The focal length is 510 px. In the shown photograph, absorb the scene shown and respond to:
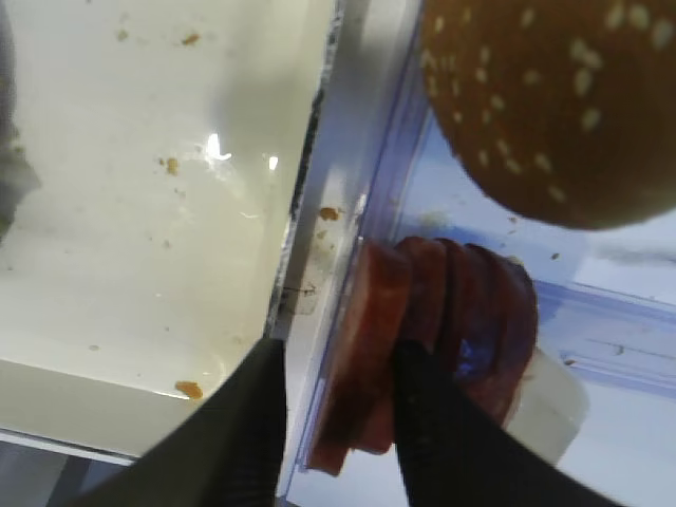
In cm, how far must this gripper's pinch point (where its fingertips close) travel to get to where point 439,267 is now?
4.0

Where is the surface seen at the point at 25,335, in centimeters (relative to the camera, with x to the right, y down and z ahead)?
(-12.1, 3.7, 19.9)

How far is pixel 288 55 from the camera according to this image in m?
0.152

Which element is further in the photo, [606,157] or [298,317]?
[298,317]

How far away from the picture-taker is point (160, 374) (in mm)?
204

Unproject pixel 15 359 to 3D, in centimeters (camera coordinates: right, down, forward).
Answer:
(-12.8, 4.8, 20.4)

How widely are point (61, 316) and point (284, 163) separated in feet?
0.346

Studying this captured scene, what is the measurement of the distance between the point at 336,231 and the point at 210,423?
103 millimetres

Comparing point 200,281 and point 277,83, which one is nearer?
point 277,83

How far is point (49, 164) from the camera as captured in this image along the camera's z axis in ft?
0.554

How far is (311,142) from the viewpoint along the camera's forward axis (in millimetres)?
139

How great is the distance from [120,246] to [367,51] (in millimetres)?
106

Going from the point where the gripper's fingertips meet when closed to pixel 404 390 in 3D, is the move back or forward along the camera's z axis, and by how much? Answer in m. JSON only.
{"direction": "back", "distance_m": 0.027}

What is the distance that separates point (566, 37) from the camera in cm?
6.6

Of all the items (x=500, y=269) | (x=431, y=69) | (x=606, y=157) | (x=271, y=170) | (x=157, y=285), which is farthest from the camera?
(x=157, y=285)

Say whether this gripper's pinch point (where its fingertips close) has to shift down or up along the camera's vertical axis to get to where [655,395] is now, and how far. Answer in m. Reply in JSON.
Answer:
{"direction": "down", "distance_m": 0.028}

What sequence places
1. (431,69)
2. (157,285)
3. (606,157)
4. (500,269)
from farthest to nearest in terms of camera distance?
(157,285)
(500,269)
(431,69)
(606,157)

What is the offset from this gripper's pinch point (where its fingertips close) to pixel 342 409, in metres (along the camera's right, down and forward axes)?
(0.001, 0.007, 0.002)

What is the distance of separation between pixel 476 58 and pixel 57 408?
195mm

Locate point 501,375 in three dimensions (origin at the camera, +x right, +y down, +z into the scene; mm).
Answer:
(41, 35, 131)

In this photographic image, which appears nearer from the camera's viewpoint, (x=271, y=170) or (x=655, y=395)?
(x=271, y=170)

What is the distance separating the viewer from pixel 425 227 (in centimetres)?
17.6

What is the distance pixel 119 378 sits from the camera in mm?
206

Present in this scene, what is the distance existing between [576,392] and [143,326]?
169mm

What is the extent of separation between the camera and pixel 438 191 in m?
0.170

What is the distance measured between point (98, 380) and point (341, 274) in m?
0.108

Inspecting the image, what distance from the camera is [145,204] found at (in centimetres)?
17.4
